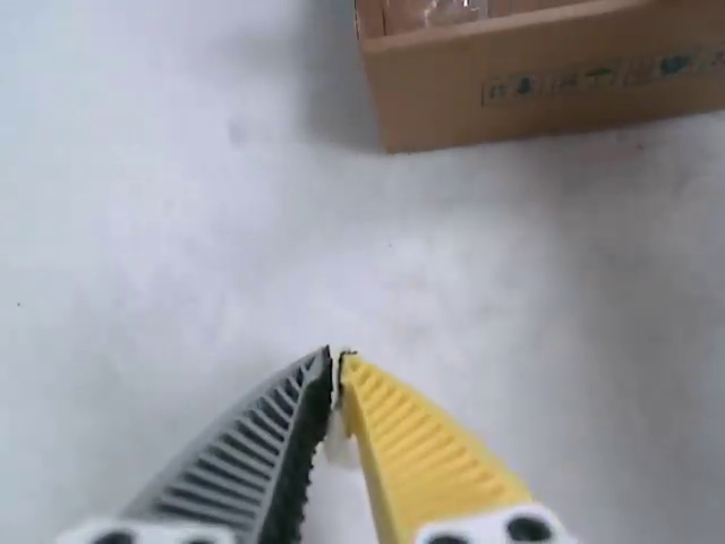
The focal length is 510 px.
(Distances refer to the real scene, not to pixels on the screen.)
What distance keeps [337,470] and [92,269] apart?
0.131 meters

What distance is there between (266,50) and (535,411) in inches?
7.45

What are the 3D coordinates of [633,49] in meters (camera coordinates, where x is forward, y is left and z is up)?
(0.142, -0.075, 0.063)

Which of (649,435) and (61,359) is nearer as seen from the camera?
(649,435)

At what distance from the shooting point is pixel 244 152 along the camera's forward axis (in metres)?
0.214

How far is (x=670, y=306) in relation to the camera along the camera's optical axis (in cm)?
15.3

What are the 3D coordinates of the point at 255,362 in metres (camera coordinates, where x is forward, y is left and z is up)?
(0.179, 0.038, -0.030)

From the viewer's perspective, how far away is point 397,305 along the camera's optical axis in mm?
174

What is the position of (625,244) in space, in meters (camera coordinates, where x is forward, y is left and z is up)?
(0.163, -0.083, 0.010)

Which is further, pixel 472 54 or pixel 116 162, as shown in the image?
pixel 116 162

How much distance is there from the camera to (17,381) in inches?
7.81

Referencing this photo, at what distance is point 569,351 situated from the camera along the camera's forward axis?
156mm

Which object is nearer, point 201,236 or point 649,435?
point 649,435

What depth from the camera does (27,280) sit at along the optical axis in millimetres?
216

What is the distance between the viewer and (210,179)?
0.698 feet

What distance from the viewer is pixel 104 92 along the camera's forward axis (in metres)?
0.248

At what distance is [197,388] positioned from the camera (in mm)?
180

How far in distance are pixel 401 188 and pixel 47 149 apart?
0.573 ft

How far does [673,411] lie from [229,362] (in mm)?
139

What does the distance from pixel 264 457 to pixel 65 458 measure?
128 mm

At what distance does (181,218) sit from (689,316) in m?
0.183
